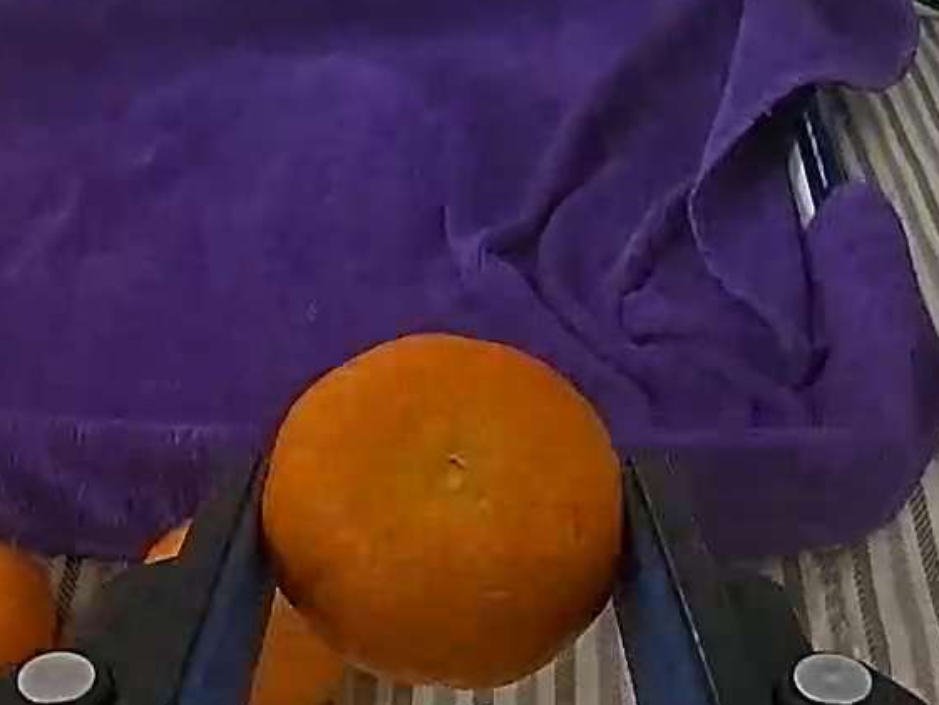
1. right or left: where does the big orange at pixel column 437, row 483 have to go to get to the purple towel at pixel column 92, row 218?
Left
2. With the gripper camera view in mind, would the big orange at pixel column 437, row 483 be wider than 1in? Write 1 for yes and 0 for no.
1
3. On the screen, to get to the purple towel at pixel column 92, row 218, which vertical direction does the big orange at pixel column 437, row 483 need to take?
Up
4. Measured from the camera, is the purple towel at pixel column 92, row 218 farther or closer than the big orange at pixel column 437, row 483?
Farther
